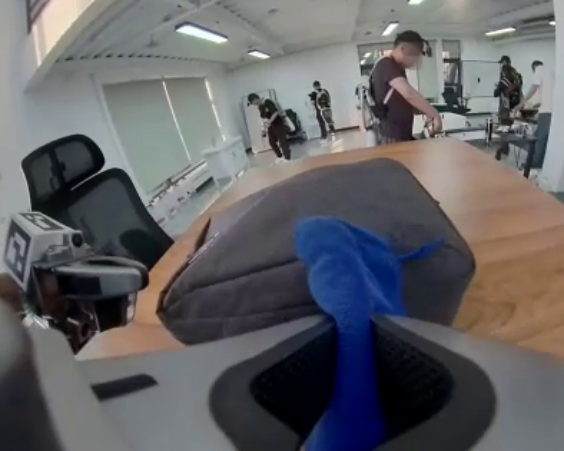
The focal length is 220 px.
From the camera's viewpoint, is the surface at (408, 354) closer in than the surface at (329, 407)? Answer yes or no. yes
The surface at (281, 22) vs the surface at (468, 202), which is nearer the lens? surface at (468, 202)
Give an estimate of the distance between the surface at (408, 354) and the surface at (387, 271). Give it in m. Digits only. 0.055
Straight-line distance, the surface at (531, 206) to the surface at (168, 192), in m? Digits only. 4.437
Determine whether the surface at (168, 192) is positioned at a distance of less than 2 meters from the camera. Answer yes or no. no
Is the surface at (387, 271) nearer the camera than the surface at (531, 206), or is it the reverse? surface at (387, 271)
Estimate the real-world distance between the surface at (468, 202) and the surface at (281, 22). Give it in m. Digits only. 4.630
